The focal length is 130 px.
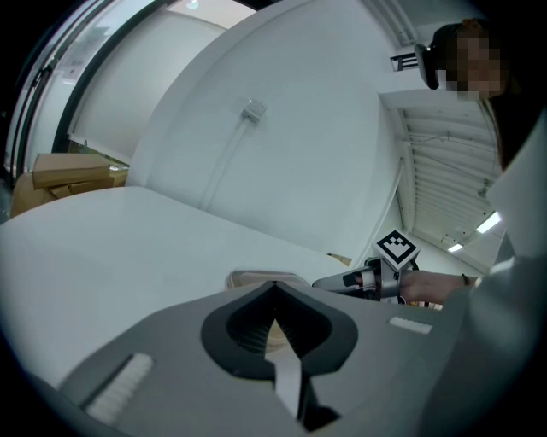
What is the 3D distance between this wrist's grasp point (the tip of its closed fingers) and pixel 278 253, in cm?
42.3

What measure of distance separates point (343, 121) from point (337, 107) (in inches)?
4.22

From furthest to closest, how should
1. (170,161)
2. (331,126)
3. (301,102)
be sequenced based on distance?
(331,126), (301,102), (170,161)

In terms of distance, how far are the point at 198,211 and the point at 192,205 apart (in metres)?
0.068

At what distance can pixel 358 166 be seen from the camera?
884 millimetres

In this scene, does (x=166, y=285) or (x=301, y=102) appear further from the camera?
(x=301, y=102)

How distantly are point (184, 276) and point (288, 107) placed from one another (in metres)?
0.806

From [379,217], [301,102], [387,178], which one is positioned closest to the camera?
[301,102]

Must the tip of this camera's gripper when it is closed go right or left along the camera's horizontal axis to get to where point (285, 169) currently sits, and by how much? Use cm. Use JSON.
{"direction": "right", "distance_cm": 6.7}

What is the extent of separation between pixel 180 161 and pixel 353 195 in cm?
118.2

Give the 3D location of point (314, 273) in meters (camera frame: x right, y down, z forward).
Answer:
(0.184, 0.242, 0.506)

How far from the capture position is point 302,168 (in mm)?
691

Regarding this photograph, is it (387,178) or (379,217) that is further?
(379,217)

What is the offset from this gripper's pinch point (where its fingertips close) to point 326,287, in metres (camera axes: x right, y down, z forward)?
(0.087, 0.070, 0.090)

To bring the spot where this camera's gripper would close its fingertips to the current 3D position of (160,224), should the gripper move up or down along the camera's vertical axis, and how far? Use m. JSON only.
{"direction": "up", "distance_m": 0.033}

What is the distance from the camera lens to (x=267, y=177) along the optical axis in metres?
0.629

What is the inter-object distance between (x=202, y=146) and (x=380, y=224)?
1.962 m

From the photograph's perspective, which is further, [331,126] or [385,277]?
[331,126]

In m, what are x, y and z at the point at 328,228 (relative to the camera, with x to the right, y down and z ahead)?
(0.442, 0.089, 0.950)

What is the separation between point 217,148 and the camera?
49.3cm

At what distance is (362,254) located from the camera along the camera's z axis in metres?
1.417

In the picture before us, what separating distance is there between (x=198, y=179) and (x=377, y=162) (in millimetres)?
1489

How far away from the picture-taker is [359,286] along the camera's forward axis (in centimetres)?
17.2

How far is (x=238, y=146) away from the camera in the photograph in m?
0.528

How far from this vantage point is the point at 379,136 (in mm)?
906

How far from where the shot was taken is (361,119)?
757 mm

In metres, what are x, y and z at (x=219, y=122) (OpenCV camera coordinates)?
(-0.223, -0.405, 0.455)
